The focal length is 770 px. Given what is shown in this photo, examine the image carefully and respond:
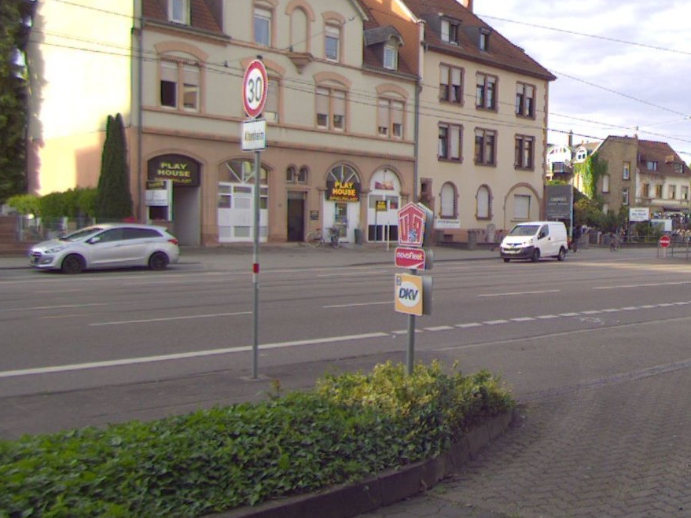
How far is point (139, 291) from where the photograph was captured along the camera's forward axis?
17476 millimetres

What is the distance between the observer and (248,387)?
319 inches

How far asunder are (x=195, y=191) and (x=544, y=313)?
25433mm

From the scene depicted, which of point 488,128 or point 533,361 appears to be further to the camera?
point 488,128

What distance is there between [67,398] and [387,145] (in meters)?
37.0

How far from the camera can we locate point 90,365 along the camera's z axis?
390 inches

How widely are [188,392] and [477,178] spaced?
41952 millimetres

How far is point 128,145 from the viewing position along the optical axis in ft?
116

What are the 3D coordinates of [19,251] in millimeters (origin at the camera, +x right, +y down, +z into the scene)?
(-10907, -243, 29763)

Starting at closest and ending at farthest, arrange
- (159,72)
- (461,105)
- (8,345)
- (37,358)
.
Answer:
(37,358), (8,345), (159,72), (461,105)

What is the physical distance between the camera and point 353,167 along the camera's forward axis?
4254 cm

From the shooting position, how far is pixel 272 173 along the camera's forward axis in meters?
39.4

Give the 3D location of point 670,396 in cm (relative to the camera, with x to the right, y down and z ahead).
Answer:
(323, 134, 730)

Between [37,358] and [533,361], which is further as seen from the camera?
[37,358]

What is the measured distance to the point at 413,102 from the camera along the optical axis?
44539 mm

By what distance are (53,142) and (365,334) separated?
3335cm

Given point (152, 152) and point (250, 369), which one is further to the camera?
point (152, 152)

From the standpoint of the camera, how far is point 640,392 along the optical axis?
24.7ft

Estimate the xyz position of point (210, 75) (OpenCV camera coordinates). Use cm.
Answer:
(-588, -798, 3725)

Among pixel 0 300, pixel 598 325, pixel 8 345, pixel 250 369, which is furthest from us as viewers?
pixel 0 300

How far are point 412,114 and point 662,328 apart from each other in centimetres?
3361

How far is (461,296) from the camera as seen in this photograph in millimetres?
16890

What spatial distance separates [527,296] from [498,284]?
97.2 inches
